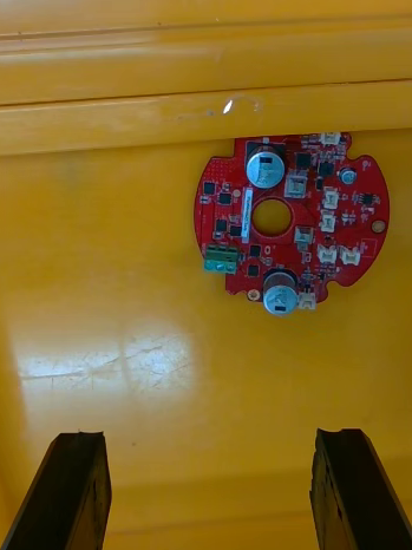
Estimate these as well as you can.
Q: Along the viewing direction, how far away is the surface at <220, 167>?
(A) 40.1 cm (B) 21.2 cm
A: B
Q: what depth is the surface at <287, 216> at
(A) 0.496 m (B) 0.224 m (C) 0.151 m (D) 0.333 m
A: B
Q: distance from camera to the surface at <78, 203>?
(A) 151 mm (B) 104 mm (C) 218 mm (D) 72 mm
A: C
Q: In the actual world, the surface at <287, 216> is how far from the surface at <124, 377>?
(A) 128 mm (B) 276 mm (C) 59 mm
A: A
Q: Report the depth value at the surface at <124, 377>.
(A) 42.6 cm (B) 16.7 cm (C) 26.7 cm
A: C
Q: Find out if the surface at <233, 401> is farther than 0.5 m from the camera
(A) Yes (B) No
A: B
